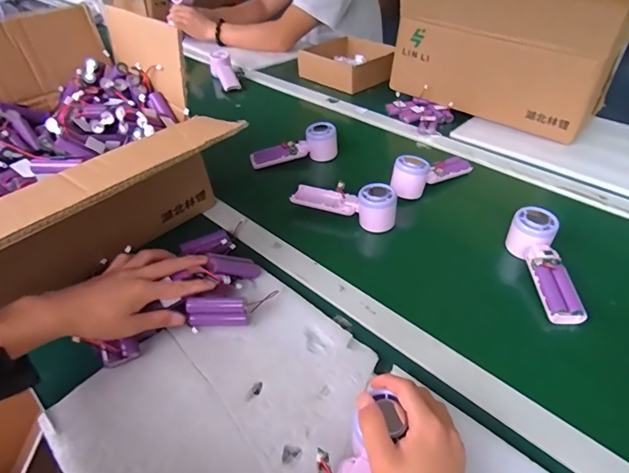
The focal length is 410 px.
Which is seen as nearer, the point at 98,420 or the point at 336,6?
the point at 98,420

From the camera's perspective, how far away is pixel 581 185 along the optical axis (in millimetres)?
701

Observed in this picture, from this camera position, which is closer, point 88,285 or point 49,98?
point 88,285

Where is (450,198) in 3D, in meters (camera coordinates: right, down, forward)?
(0.250, -0.070, 0.750)

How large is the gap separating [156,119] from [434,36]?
0.60 meters

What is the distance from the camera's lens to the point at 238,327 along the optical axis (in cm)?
47.6

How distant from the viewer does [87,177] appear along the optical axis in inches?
18.42

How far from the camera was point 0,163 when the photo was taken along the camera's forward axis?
0.49m

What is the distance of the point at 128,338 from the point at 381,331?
0.914ft

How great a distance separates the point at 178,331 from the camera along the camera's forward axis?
1.542ft

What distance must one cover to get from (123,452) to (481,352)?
0.45m

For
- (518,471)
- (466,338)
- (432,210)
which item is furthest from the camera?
(432,210)

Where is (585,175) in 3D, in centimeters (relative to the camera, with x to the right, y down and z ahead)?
(48.2, -10.9, 72.3)

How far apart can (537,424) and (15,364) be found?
0.50 meters

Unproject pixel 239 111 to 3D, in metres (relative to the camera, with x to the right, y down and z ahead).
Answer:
(-0.201, -0.334, 1.117)

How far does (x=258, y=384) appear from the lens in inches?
16.80

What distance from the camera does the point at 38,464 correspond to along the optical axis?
622mm

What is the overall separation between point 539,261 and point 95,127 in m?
0.60

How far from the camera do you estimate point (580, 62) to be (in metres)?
0.69

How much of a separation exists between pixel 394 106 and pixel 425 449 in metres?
0.75

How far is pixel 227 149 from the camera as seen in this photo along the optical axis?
3.847ft

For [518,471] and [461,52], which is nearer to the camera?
[518,471]

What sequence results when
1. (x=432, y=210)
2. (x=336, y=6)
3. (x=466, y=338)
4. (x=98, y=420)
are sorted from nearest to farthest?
(x=98, y=420) < (x=466, y=338) < (x=432, y=210) < (x=336, y=6)
